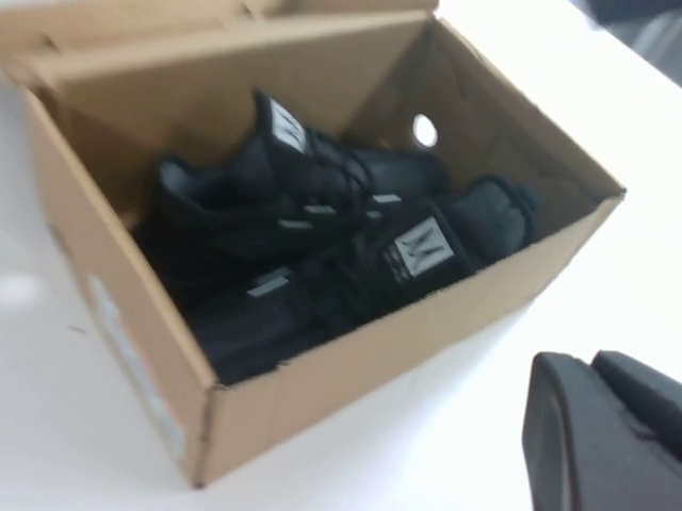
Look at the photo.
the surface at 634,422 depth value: 3in
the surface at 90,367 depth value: 16in
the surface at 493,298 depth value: 16in
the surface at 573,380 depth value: 4in
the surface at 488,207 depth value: 16in
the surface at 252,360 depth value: 15in
